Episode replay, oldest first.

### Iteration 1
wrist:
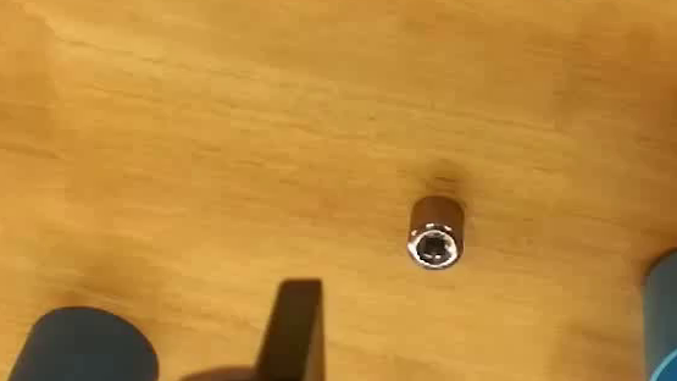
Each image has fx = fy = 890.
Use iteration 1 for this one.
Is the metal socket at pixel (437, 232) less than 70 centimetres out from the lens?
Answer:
yes

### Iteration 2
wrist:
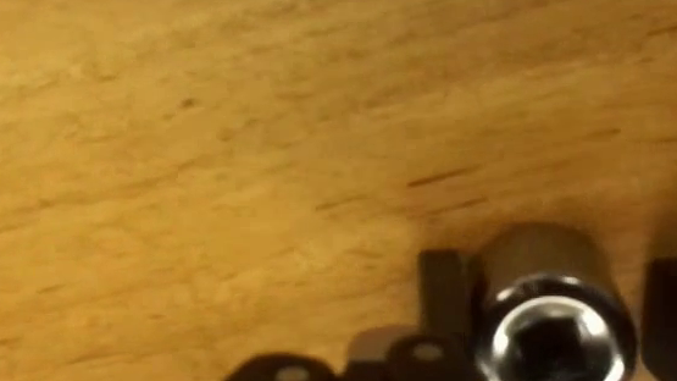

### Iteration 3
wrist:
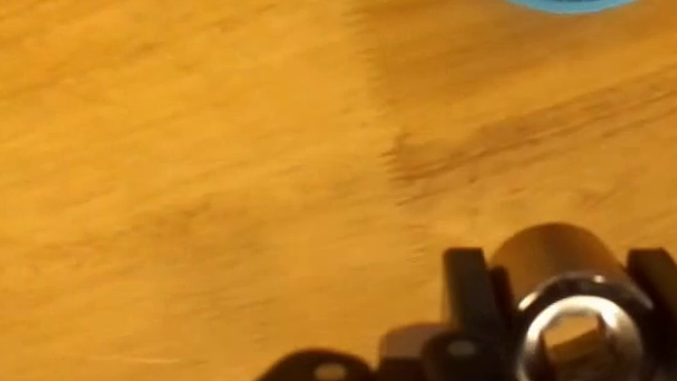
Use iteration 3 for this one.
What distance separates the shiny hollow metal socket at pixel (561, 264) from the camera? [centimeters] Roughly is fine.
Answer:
15 centimetres
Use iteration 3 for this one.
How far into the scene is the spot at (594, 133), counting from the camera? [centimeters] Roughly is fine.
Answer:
30 centimetres
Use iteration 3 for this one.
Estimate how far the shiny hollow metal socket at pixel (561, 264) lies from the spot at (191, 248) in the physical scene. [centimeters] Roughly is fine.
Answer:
19 centimetres
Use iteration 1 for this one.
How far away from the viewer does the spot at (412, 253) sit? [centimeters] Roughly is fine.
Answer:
43 centimetres
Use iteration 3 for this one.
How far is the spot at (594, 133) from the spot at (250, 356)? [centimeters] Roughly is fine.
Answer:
15 centimetres
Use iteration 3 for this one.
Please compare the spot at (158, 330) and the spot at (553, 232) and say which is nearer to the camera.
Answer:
the spot at (553, 232)
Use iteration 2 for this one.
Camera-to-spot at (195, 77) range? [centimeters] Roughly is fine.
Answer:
17 centimetres
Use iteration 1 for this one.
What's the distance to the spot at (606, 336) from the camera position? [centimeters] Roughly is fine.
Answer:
47 centimetres
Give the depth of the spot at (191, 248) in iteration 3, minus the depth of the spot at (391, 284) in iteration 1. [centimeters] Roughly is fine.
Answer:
-16 centimetres
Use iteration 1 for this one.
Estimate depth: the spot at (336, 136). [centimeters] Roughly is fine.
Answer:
44 centimetres
